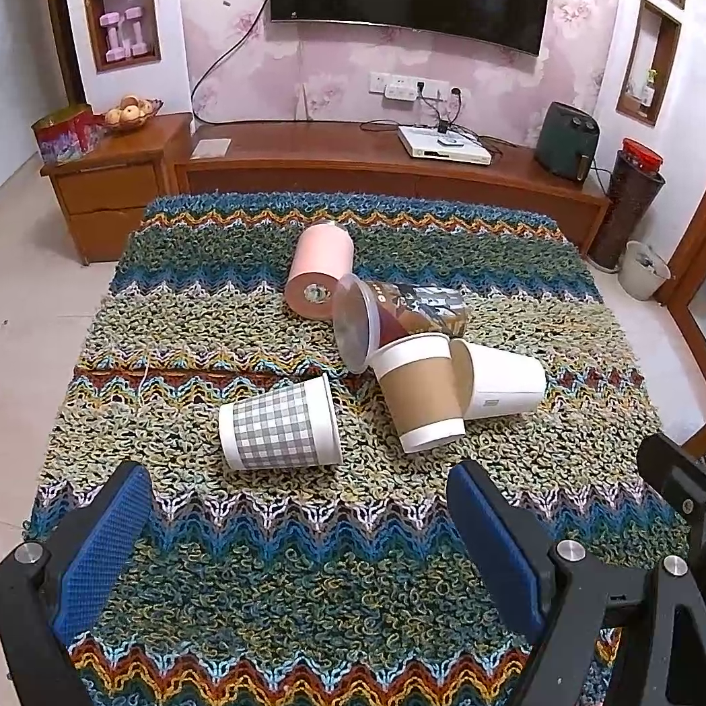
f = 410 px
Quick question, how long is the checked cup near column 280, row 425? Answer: 3.3 inches.
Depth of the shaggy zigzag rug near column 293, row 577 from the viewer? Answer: 10.8 inches.
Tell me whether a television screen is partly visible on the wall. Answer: Yes, at the top
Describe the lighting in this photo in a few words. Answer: Bright, fairly even indoor light
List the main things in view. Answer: Cups, pink cylinder, patterned textile, gripper, wooden cabinets, TV, fruit bowl, white box, dark green appliance, bins, pink dumbbells
